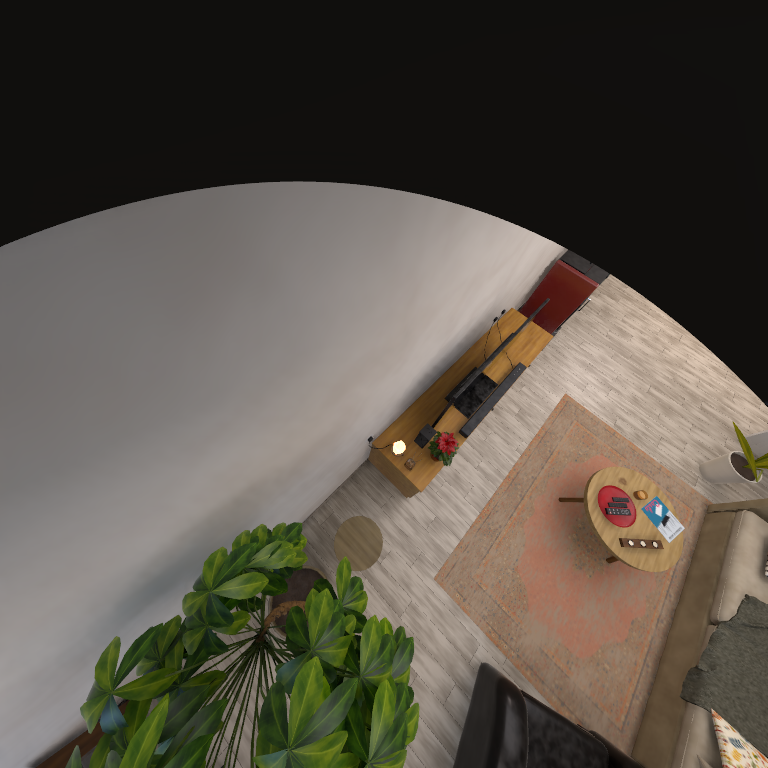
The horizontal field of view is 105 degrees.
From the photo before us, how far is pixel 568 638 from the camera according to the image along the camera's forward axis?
2.309m

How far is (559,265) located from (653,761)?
12.452 ft

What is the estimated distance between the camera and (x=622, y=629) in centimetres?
237.7

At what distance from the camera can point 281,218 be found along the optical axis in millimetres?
418

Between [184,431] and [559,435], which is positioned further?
[559,435]

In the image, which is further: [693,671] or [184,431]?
[693,671]

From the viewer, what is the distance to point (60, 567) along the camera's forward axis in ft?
1.863

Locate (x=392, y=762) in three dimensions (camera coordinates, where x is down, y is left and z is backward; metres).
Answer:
(0.787, -0.018, -0.609)

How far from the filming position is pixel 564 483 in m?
2.898

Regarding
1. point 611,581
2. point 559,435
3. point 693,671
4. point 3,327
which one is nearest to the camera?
point 3,327

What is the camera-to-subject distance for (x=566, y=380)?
3.501m

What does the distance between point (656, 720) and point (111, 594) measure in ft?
11.217

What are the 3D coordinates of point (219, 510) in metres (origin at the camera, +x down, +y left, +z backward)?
(0.415, 0.539, -0.961)

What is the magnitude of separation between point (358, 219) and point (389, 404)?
137.5 cm

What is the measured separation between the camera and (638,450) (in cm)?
316.1

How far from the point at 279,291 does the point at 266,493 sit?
0.975 metres

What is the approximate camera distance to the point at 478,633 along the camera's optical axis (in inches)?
89.14

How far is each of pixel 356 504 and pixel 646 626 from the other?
2.576m

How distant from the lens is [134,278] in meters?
0.332

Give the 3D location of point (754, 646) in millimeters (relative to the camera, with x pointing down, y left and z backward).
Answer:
(1854, -2617, -2070)

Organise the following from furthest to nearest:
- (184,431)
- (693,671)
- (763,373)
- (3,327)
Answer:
(693,671) > (184,431) > (3,327) > (763,373)

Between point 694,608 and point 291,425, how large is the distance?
3.563m

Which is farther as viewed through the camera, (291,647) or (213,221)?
(291,647)
